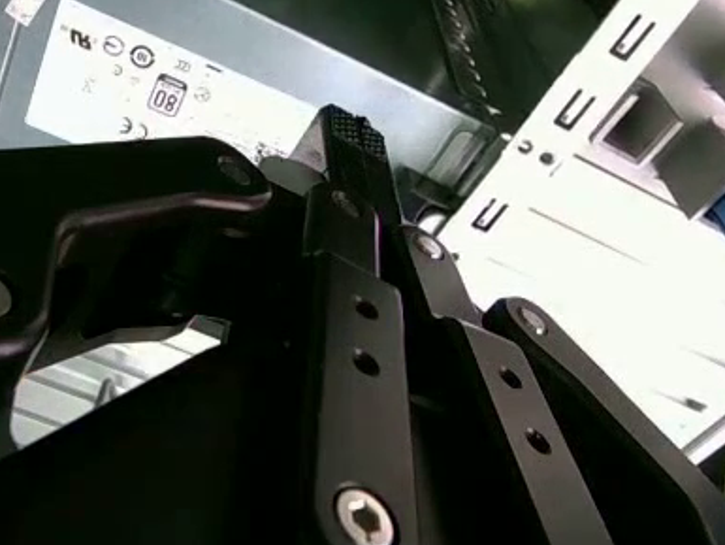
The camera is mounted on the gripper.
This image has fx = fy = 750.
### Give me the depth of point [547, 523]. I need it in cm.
around 7.5 centimetres

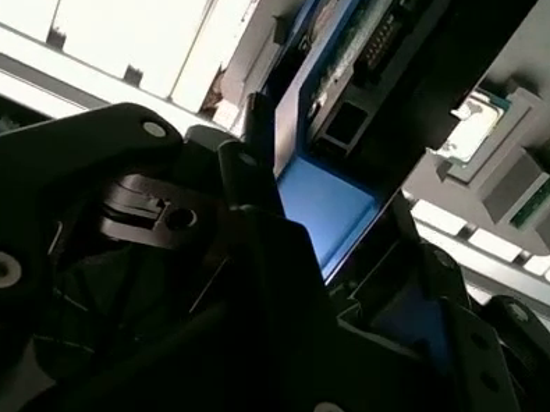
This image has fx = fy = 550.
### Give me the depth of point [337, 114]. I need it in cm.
around 11.1 centimetres

